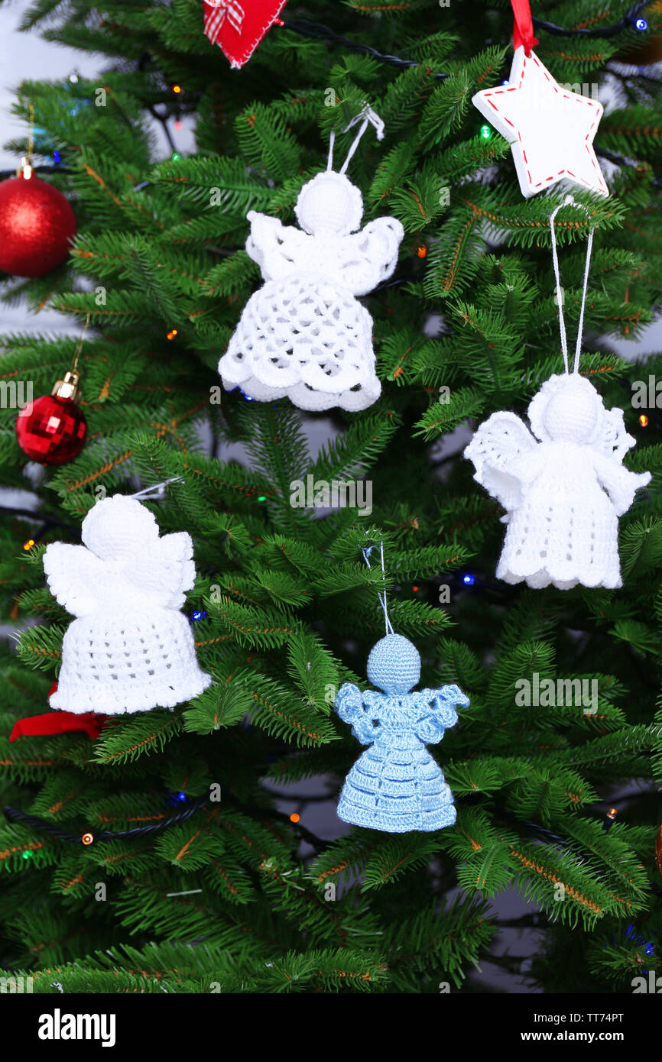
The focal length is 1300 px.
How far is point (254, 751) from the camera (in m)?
0.803
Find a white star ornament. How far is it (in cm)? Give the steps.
Position in the image: (544, 127)
Endpoints: (510, 71), (601, 195)
Size in pixels = √((601 - 510)² + (195 - 71)²) = 154 px
True size ≈ 8.6 cm
Depth = focal length · true size / size in pixels = 1300 · 8.6 / 154 = 72.6 cm
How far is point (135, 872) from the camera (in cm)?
72.6
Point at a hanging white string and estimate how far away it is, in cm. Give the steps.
Position in the image: (558, 286)
Endpoints: (566, 195), (575, 372)
Size in pixels = √((575 - 566)² + (372 - 195)²) = 177 px
True size ≈ 10.1 cm
Depth = focal length · true size / size in pixels = 1300 · 10.1 / 177 = 74.2 cm
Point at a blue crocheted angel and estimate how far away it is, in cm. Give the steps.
Position in the image: (397, 745)
Endpoints: (397, 634), (398, 832)
Size in pixels = √((398 - 397)² + (832 - 634)²) = 198 px
True size ≈ 10.3 cm
Depth = focal length · true size / size in pixels = 1300 · 10.3 / 198 = 67.6 cm
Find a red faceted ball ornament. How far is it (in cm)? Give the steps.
Position in the image: (53, 425)
Endpoints: (40, 463), (74, 373)
Size in pixels = √((74 - 40)² + (463 - 373)²) = 96 px
True size ≈ 5.8 cm
Depth = focal length · true size / size in pixels = 1300 · 5.8 / 96 = 78.5 cm
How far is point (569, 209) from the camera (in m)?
0.704
